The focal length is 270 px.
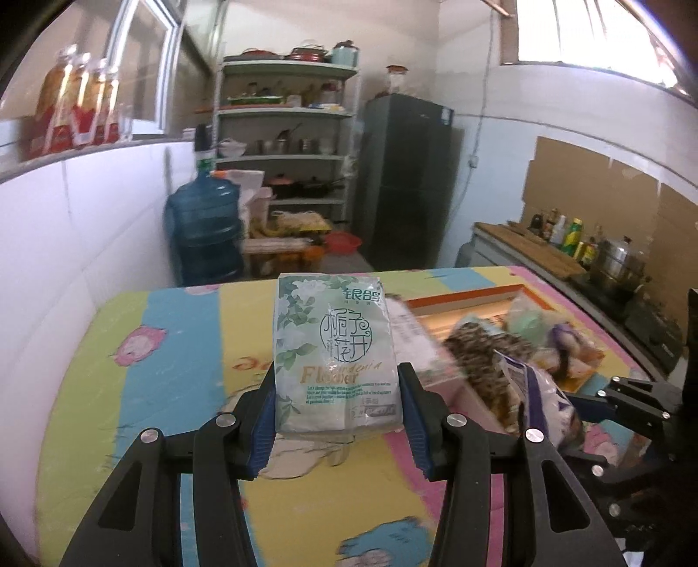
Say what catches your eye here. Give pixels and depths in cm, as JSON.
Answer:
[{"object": "tissue pack", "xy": [336, 353], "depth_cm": 10.8}, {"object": "colourful mat", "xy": [174, 349], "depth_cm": 27.8}]

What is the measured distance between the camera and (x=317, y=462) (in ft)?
0.64

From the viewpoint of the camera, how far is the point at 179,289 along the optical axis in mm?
388

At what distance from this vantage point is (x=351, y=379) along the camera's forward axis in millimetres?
103

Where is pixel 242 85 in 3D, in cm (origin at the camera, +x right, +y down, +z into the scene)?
(-79.4, -165.8, 149.4)

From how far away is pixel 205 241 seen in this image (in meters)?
0.85

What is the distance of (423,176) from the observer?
1.87m

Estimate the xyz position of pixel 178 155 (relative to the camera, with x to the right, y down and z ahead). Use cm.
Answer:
(-66.1, -57.3, 81.2)

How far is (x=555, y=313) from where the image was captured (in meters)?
0.33

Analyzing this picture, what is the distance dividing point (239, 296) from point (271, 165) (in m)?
1.90

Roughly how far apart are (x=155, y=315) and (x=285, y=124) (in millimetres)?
2036

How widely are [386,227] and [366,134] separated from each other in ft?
2.69

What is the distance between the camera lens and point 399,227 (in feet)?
6.74

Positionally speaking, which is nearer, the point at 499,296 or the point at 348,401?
the point at 348,401

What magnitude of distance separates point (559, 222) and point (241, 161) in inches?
86.93

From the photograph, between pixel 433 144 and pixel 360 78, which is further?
pixel 433 144

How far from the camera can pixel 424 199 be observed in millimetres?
1992

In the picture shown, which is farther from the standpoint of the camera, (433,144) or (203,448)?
(433,144)
